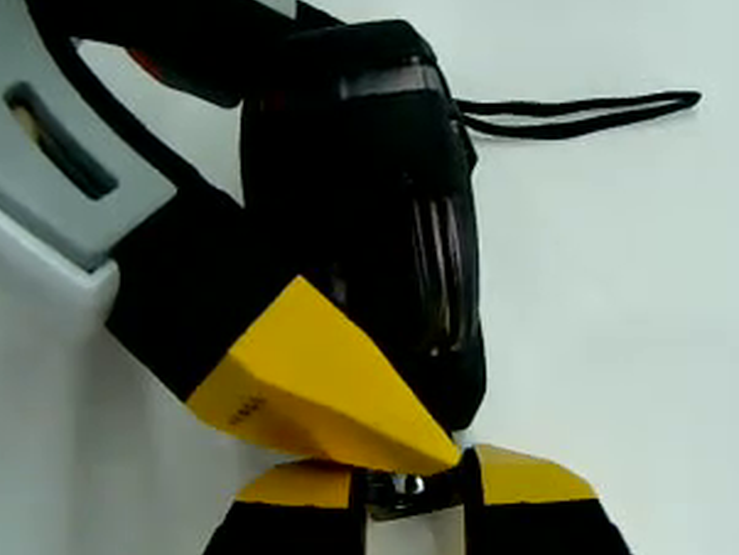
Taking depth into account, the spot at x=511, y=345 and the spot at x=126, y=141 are 113 millimetres apart.
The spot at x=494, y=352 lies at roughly 145 millimetres from the camera.
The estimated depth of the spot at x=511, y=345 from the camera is 145 millimetres.
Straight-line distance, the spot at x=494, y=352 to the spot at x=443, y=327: 54 millimetres.
